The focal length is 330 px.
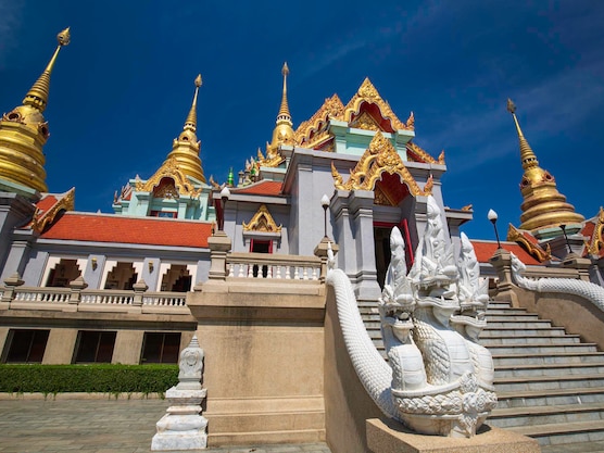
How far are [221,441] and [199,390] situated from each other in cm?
98

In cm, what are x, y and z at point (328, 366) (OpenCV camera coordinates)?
(50, 264, 629)

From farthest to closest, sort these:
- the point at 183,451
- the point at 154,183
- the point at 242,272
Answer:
the point at 154,183, the point at 242,272, the point at 183,451

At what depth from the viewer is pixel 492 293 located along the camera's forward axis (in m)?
11.4

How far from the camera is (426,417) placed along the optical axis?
8.84ft

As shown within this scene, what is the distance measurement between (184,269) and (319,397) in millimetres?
14364

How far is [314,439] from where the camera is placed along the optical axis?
6.10 m

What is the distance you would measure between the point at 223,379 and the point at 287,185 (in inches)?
424

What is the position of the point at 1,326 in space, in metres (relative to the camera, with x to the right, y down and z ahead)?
(-11.16, 3.70, 12.12)

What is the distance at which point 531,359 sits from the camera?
685 centimetres

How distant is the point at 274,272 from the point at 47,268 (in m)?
14.7

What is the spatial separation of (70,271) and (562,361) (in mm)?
22943

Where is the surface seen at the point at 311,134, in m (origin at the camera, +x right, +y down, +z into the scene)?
(0.50, -5.23, 18.81)

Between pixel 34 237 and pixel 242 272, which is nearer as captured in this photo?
pixel 242 272

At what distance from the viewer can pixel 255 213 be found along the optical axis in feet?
49.9

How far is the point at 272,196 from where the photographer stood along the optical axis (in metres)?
15.3

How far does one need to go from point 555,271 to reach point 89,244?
66.8 feet

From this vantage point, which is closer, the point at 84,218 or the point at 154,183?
the point at 84,218

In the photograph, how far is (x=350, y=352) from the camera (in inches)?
192

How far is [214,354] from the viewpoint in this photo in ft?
21.1

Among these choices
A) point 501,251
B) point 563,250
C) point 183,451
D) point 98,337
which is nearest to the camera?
point 183,451

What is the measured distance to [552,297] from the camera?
9.02 meters

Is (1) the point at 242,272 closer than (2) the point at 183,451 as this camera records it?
No
